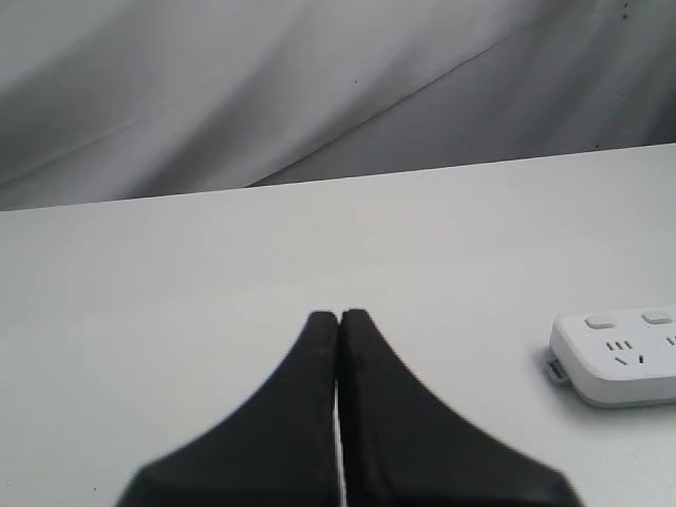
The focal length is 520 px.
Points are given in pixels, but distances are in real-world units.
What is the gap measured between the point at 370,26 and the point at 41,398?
72.6cm

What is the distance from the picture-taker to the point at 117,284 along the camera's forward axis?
511 millimetres

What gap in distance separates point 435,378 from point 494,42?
0.750 meters

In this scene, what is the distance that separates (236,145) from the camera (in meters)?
0.904

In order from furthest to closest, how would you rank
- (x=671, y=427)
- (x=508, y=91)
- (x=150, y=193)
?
(x=508, y=91) → (x=150, y=193) → (x=671, y=427)

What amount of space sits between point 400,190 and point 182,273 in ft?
0.942

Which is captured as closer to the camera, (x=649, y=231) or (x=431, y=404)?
(x=431, y=404)

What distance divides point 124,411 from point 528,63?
90.3 cm

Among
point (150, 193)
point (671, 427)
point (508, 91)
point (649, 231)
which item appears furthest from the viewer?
point (508, 91)

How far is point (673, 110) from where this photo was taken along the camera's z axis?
107.8 cm

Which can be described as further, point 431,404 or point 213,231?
point 213,231

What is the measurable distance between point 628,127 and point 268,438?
1.210 meters

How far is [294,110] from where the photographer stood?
35.71 inches

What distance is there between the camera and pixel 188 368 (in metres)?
0.402

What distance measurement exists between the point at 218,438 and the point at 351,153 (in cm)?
92.9

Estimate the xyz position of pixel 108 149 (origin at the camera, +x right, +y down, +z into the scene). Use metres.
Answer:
(-0.368, -0.130, 0.845)

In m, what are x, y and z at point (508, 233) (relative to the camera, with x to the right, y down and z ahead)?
(0.180, 0.004, 0.545)

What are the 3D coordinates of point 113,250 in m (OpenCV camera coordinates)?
(-0.243, 0.023, 0.572)

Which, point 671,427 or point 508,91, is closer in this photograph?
point 671,427

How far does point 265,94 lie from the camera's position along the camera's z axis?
2.880 feet

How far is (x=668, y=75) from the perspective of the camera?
104.2 cm

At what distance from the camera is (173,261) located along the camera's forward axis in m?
0.543

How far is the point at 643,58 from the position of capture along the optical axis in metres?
1.015
